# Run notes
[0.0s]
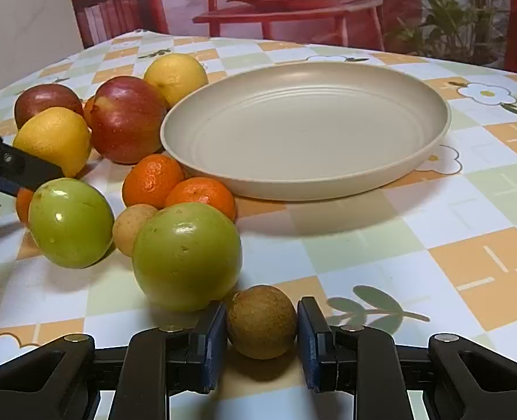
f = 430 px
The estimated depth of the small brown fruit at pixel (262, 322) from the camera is 5.1 inches.
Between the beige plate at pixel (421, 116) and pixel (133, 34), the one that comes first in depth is the beige plate at pixel (421, 116).
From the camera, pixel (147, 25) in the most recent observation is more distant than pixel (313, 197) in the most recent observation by 27.4 inches.
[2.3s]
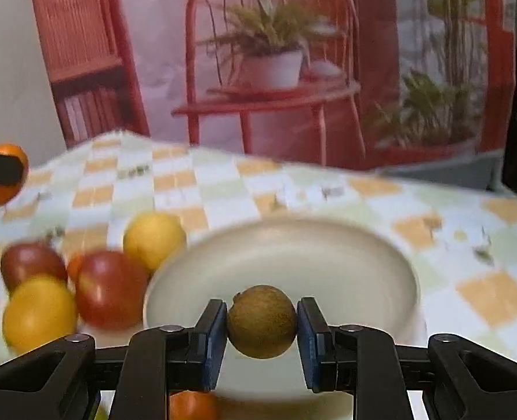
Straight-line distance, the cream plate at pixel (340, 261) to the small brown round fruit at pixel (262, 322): 9.2 inches.
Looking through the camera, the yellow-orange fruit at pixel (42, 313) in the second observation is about 10.9 inches away.
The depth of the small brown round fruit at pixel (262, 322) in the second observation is 5.1 inches.
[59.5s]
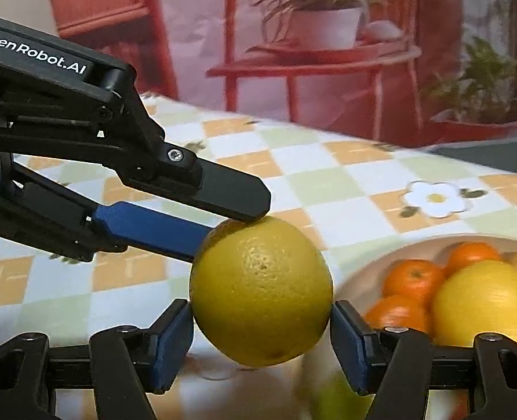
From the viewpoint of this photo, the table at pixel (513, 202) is 12.4 inches away.
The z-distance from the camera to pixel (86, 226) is 7.2 inches.
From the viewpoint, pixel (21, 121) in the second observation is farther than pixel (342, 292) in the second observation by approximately 34.4 inches.
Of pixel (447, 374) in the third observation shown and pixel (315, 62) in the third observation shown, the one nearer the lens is pixel (447, 374) in the third observation shown.
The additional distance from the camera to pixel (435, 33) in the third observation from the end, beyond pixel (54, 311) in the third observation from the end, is 32.3 inches.
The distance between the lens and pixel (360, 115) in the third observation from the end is 12.5 inches.
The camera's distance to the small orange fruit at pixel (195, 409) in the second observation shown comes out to 8.6 inches.
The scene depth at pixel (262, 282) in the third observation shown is 5.0 inches.
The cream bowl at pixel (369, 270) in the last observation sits 9.2 inches from the camera.
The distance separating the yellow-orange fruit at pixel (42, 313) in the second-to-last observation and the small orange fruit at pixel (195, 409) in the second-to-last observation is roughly 5.4 inches.
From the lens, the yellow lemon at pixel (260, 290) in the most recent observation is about 4.9 inches away.
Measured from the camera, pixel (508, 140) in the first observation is 10.8 inches away.
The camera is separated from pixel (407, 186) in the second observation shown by 18.7 inches.
